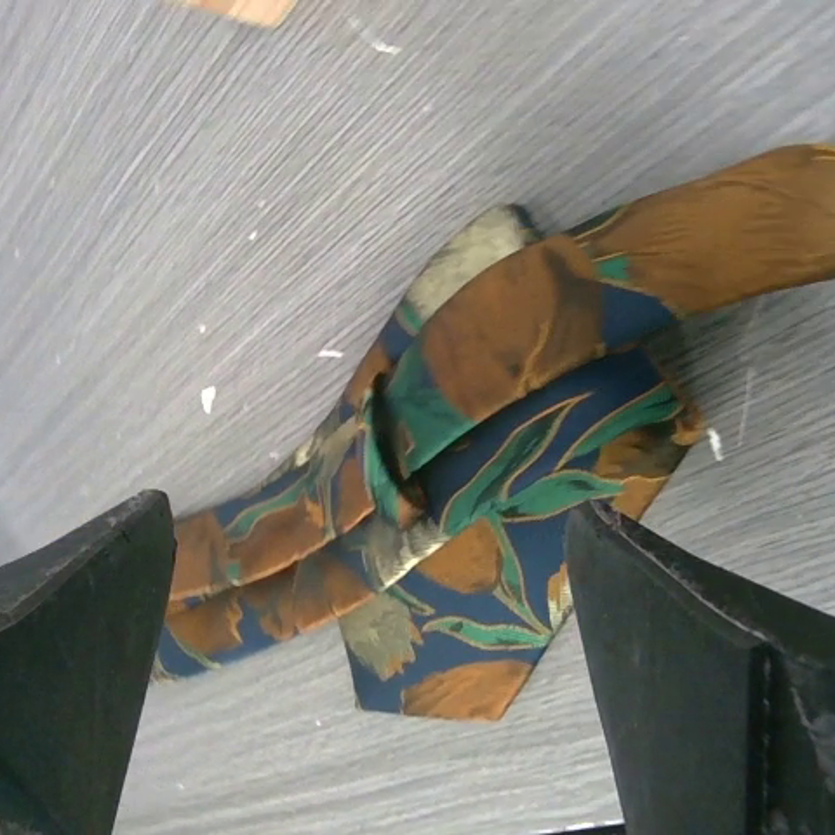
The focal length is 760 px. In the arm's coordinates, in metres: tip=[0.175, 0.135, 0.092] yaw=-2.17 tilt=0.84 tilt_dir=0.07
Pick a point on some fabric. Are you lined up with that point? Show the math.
Fabric: pixel (508, 416)
Where the gripper would land if lowered straight down: (480, 459)
Gap right in the image ≈ 0.007 m
Gap up in the image ≈ 0.012 m
Image right, in the arm's axes = (cos(yaw), sin(yaw)) = (cos(-2.17), sin(-2.17)) = (-0.564, -0.826)
Image up, in the arm's axes = (-sin(yaw), cos(yaw)) = (0.826, -0.564)
Move = gap right × image right + gap up × image up = 0.007 × (-0.564, -0.826) + 0.012 × (0.826, -0.564) = (0.006, -0.013) m
Target = tip + move = (0.175, 0.135) + (0.006, -0.013) = (0.181, 0.122) m
Distance to move = √(0.006² + (-0.013)²) = 0.014 m
Lined up (within 0.02 m)? 0.014 < 0.02, so yes
